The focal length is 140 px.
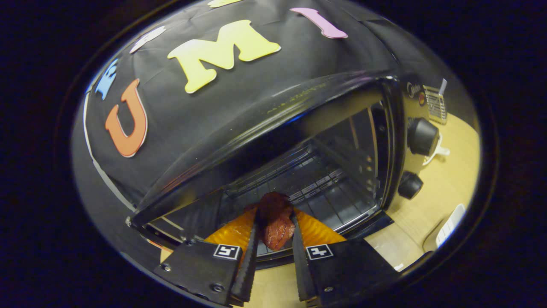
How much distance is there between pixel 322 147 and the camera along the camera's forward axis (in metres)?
0.269

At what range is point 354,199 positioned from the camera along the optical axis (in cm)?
16.4

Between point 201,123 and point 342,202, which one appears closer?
point 342,202

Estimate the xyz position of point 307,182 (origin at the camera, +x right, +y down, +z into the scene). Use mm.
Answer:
(54, 46, 236)

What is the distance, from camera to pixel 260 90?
0.370 m

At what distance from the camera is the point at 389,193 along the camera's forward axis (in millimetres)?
114

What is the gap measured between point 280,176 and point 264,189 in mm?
44

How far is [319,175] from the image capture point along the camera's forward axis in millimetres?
238

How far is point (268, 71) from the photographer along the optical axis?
13.74 inches

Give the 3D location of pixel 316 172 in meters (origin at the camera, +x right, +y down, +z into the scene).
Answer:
(0.072, 0.027, 0.250)

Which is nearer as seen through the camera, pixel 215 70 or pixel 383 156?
pixel 383 156

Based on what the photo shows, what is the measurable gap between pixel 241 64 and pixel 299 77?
0.189 metres

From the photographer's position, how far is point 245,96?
1.210 feet

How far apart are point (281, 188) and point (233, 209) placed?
10.3 cm

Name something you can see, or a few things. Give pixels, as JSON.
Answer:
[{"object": "light wooden tabletop", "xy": [448, 188]}, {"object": "black toaster oven", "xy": [299, 111]}]

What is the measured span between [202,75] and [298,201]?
476 millimetres

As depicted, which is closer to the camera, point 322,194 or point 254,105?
point 322,194

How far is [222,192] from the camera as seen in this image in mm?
278
